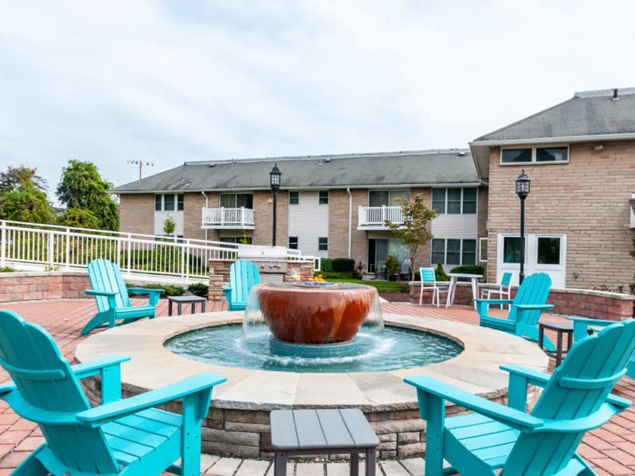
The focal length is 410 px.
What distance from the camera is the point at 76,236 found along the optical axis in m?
12.3

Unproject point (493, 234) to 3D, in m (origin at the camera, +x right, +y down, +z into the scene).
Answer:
(6.30, -0.13, 14.74)

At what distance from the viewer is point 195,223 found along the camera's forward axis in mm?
26536

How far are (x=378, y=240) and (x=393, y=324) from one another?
704 inches

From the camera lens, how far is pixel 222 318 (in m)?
6.55

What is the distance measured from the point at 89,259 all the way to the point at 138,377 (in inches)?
407

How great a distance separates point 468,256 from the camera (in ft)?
73.7

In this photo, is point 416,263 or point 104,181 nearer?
point 416,263

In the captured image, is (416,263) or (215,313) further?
(416,263)

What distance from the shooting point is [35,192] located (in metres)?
32.9

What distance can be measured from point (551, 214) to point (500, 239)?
72.9 inches

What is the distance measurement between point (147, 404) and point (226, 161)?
2953cm

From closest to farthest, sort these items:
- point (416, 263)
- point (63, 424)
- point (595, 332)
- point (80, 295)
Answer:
point (63, 424) → point (595, 332) → point (80, 295) → point (416, 263)

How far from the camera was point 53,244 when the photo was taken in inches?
461

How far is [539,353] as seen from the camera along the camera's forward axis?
4474mm

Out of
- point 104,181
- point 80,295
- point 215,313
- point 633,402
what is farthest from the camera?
point 104,181

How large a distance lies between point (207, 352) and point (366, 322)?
6.95 ft

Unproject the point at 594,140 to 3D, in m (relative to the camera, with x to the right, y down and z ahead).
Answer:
(9.23, -3.24, 13.68)

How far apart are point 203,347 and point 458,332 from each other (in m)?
3.43

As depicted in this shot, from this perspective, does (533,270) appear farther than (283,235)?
No

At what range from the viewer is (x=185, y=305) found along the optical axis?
417 inches

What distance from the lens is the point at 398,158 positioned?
1053 inches

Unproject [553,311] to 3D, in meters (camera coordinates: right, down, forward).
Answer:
(5.97, 1.86, 10.41)
